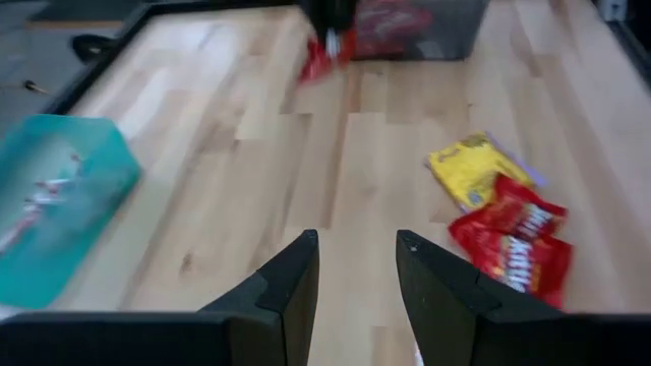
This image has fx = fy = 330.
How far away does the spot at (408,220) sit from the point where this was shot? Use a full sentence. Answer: In camera coordinates, the spot at (408,220) has a depth of 29.5 cm.
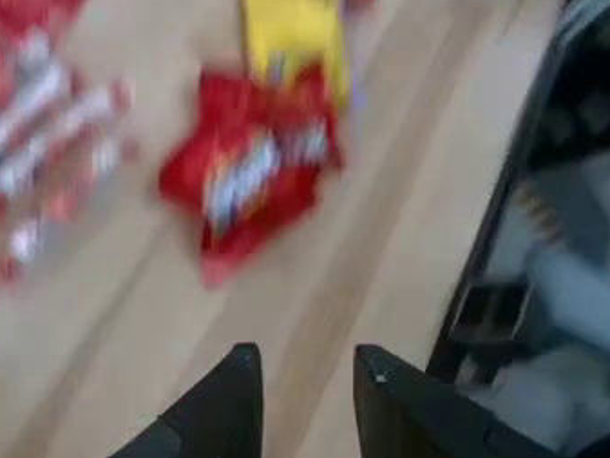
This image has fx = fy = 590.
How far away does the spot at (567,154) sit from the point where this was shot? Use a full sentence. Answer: In camera coordinates, the spot at (567,154) has a depth of 77.0 cm.
